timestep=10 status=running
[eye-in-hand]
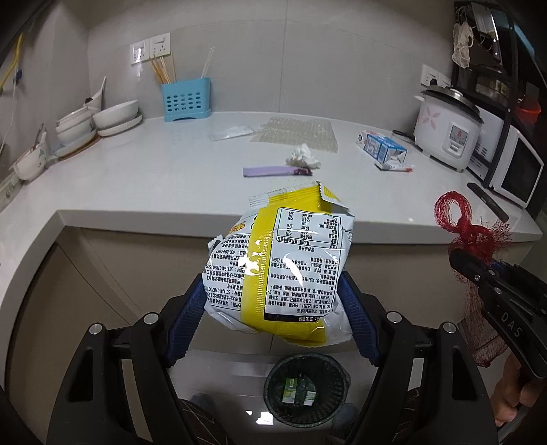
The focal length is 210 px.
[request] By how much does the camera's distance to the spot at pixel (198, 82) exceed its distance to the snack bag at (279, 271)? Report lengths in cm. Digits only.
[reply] 39.9
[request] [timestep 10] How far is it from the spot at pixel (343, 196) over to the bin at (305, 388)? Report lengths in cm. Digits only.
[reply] 81.8
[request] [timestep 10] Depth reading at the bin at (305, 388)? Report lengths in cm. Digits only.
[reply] 67.2
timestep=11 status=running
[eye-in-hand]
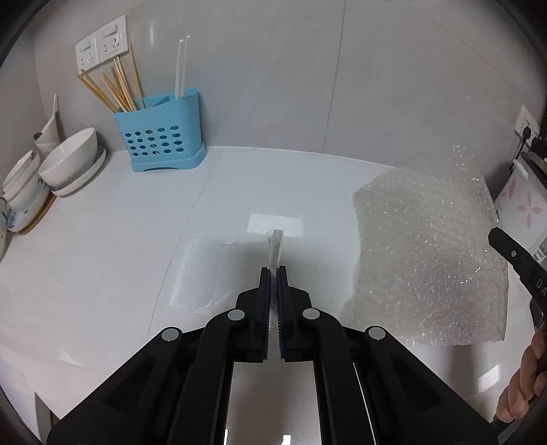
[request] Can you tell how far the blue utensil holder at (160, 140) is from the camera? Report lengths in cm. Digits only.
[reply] 30.4
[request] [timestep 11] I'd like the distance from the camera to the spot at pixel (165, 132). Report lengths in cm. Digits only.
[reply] 29.4
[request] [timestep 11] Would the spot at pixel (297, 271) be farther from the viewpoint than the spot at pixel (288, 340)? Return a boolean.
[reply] true
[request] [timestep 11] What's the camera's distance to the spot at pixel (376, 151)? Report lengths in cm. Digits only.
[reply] 37.0
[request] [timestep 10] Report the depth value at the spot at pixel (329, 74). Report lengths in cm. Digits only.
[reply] 54.0
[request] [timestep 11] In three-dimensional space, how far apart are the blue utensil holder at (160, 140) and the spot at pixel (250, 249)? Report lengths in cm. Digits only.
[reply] 24.5
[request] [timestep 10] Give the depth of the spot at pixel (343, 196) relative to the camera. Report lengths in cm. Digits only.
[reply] 27.5
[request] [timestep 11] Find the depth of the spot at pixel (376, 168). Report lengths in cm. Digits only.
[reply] 37.7
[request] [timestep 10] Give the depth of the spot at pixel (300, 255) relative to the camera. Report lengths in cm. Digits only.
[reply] 10.3
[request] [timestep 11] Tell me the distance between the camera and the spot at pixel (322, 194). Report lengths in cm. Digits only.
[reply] 31.3
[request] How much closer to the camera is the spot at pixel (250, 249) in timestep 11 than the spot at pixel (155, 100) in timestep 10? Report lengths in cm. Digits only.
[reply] 32.9
